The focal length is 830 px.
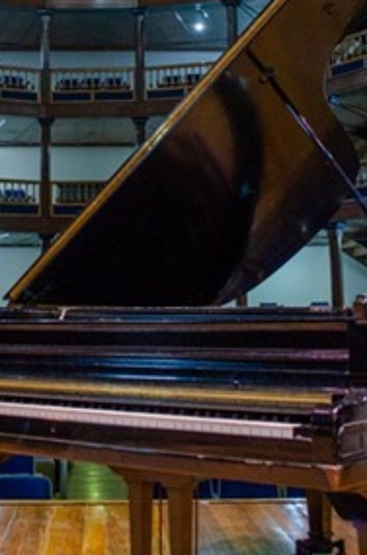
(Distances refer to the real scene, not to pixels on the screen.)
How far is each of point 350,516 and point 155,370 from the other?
2.24ft

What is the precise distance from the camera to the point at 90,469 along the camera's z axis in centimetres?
836

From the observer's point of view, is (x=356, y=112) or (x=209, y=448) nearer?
(x=209, y=448)

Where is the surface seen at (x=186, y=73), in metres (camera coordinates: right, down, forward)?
(0.08, -4.76, 19.06)

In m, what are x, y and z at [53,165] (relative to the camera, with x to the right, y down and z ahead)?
(-3.27, -2.83, 20.64)

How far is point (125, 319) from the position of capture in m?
2.68

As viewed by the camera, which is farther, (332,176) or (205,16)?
(205,16)

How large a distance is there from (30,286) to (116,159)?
17.7 meters

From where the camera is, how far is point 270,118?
3.30 metres

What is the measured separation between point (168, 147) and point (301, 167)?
0.61 meters

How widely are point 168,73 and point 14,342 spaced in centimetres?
1791

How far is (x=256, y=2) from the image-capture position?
1863 centimetres

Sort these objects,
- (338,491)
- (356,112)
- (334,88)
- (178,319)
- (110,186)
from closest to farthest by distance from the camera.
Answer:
(338,491) → (178,319) → (110,186) → (334,88) → (356,112)

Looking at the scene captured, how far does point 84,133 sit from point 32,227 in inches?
172

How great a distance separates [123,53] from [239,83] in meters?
18.7

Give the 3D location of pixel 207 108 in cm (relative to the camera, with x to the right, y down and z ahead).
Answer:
(9, -64, 312)

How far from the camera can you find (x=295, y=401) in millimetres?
2200

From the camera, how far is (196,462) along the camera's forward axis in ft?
7.39

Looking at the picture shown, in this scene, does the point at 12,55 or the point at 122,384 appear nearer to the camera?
the point at 122,384

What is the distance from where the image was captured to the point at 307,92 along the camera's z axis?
3.33m

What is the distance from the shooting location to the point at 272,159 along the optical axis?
3.39m

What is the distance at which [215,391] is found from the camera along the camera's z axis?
238cm

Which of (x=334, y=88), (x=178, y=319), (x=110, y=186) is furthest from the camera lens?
(x=334, y=88)
